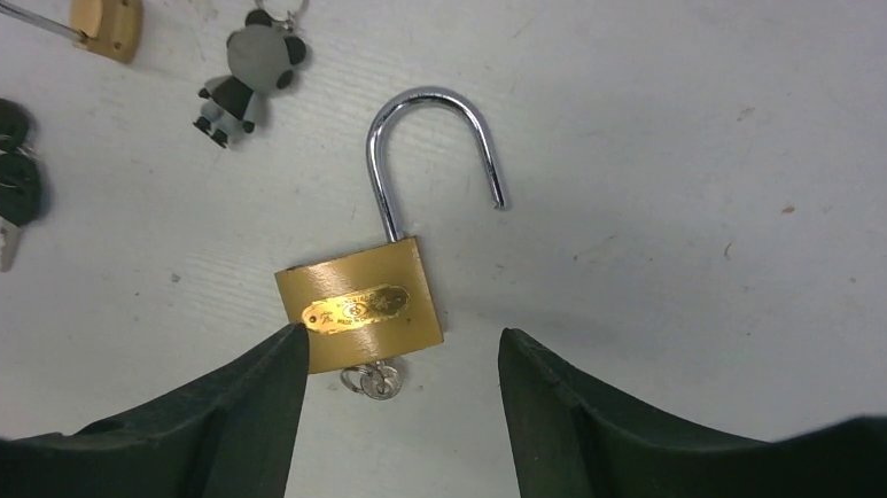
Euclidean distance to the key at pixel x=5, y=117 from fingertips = 22.2 cm
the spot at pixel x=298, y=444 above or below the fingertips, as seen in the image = Below
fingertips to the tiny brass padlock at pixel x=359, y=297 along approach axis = 5.4 cm
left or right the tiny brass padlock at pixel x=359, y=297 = Left
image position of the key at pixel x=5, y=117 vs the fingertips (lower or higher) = Higher
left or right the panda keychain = Left
